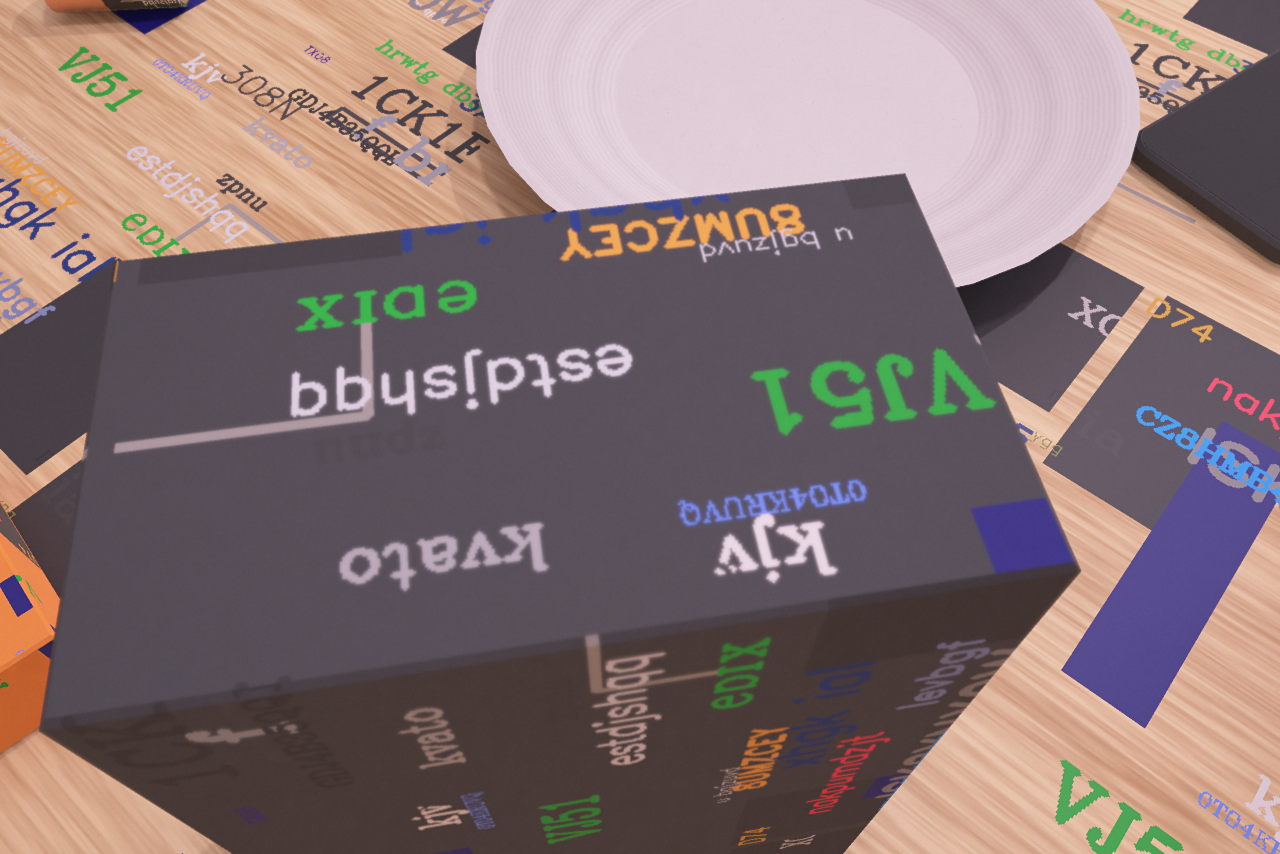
By my estimate, the surface at 34,577 is twenty-six centimetres from the camera.
A string stretched from the surface at 503,242 to the box at 547,531 would measure four centimetres.
In this image, the depth of the box at 547,531 is roughly ten centimetres.
